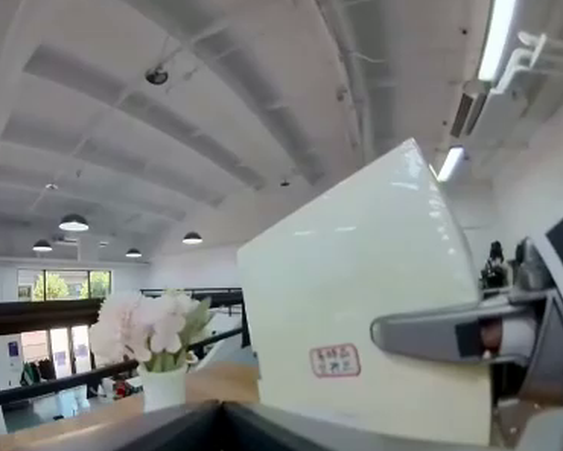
Subtracting the depth of the spot at (29, 113) from that of the spot at (335, 142) gives 2.62 m.
In camera coordinates, the spot at (102, 165) has a depth of 3.47 m.
Ranking the spot at (373, 99) and the spot at (254, 223) by depth, the farther comes out as the spot at (254, 223).
